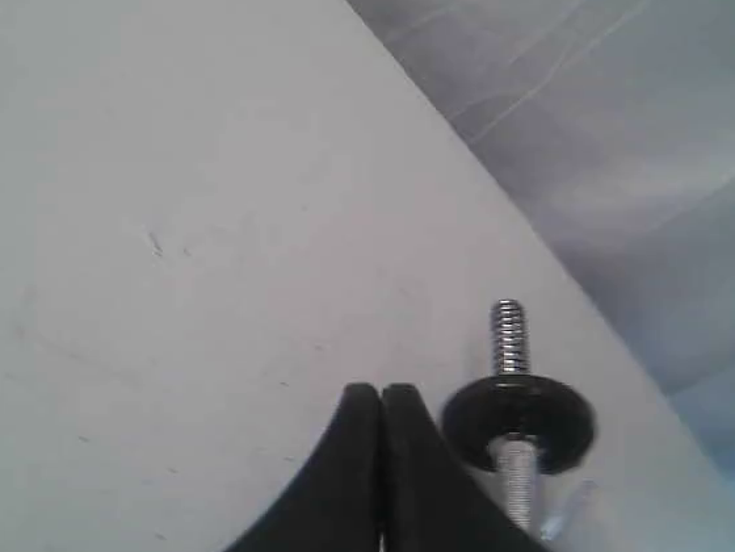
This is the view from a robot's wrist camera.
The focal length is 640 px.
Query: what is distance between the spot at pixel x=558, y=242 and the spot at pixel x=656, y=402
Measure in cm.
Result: The spot at pixel x=558, y=242 and the spot at pixel x=656, y=402 sit about 24.0 cm from each other.
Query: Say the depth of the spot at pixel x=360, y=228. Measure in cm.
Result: The camera is separated from the spot at pixel x=360, y=228 by 44.6 cm.
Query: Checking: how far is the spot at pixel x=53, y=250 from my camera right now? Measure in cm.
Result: Relative to the camera, the spot at pixel x=53, y=250 sits at a depth of 24.4 cm.
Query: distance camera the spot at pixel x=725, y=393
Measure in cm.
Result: Measured from the camera, the spot at pixel x=725, y=393 is 82.6 cm away.
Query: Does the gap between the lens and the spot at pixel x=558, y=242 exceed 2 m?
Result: no
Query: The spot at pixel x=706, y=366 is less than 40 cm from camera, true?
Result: no
